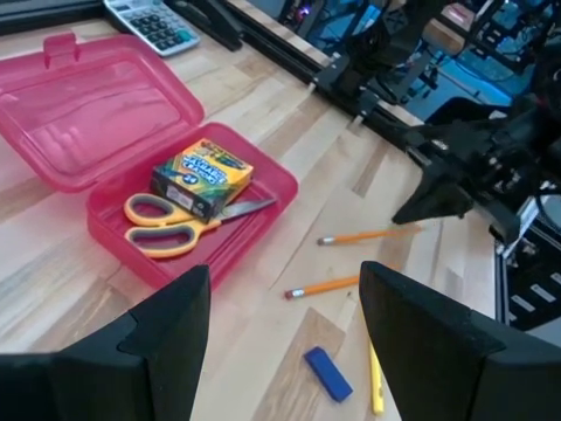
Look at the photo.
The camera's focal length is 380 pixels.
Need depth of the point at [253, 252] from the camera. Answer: 41.0 cm.
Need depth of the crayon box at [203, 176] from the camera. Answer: 39.0 cm.
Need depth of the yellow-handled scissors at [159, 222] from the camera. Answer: 36.2 cm.
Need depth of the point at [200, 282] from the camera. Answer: 9.0 cm.
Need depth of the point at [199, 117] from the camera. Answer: 46.0 cm.
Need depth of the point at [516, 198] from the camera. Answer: 42.3 cm.
